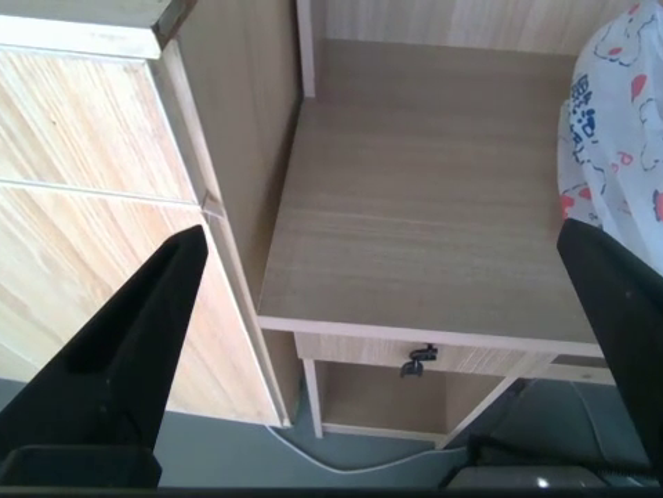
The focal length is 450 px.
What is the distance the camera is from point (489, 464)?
3.158 feet

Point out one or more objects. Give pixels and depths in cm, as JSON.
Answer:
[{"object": "bag", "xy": [627, 152], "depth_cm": 41.1}]

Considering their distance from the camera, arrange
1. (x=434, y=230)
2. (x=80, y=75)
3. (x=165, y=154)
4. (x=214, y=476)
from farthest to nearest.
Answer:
(x=214, y=476), (x=434, y=230), (x=165, y=154), (x=80, y=75)

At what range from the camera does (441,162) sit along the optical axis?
1.733 feet

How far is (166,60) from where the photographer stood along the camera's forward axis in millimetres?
267

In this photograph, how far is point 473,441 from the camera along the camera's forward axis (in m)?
0.99

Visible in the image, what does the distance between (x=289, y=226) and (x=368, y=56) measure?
31.5 centimetres

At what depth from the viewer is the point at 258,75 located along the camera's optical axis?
0.42 m

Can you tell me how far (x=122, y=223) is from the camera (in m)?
0.39

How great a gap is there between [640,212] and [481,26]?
1.198 ft

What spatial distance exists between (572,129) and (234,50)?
353 millimetres

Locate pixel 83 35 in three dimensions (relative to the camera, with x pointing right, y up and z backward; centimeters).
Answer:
(-13.1, 11.3, -24.2)

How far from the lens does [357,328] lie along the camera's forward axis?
417 millimetres

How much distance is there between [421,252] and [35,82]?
34.1 cm

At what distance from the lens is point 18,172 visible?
354mm

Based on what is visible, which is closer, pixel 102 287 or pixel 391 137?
pixel 102 287

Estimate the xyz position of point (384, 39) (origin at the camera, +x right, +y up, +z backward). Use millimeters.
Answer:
(77, 302, -657)

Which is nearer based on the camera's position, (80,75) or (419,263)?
(80,75)
